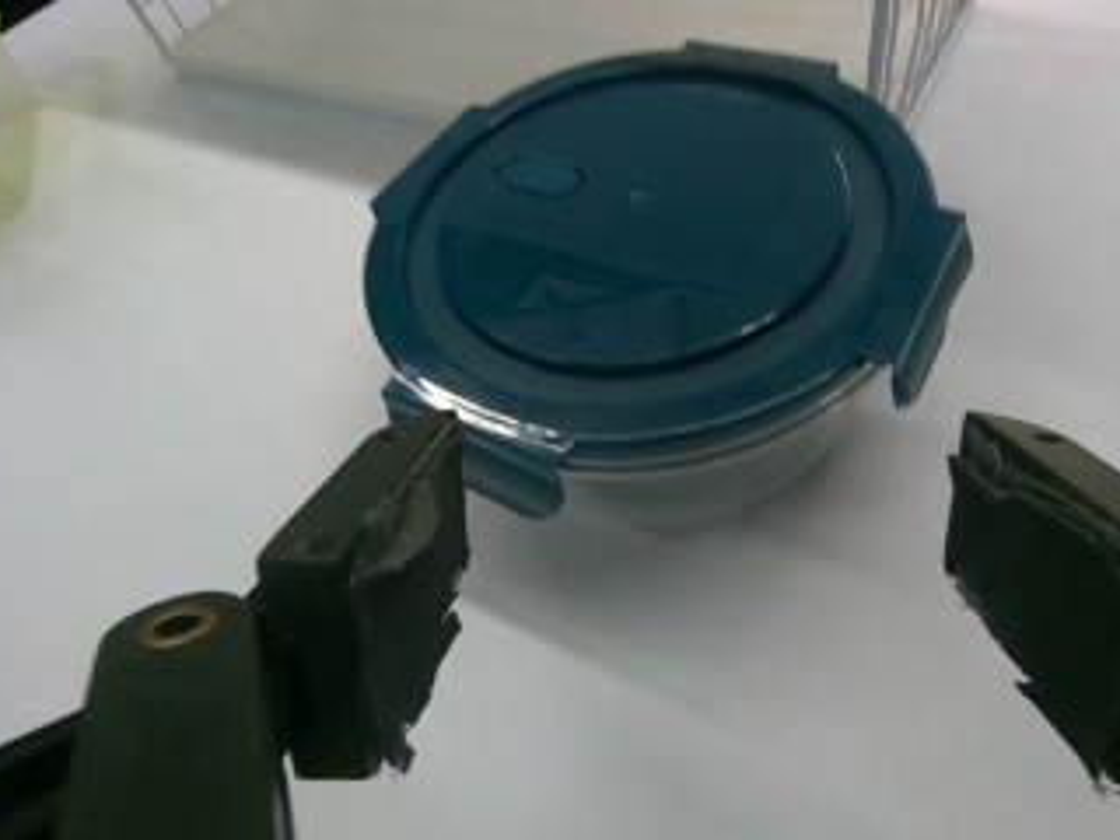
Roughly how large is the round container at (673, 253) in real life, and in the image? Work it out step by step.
Physical size ≈ 14.4 cm
Edge pixels: (383, 344), (963, 228)
Size in the image = √((963 - 383)² + (344 - 228)²) = 591 px
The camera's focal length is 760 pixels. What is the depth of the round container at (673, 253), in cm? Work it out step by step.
Distance = focal length × physical size / size in the image = 760 × 14.4 / 591 = 18.5 cm
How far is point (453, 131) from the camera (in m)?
0.231
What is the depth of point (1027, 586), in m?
0.084
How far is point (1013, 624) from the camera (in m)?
0.087
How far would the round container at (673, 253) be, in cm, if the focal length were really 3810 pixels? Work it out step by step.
Distance = focal length × physical size / size in the image = 3810 × 14.4 / 591 = 92.8 cm
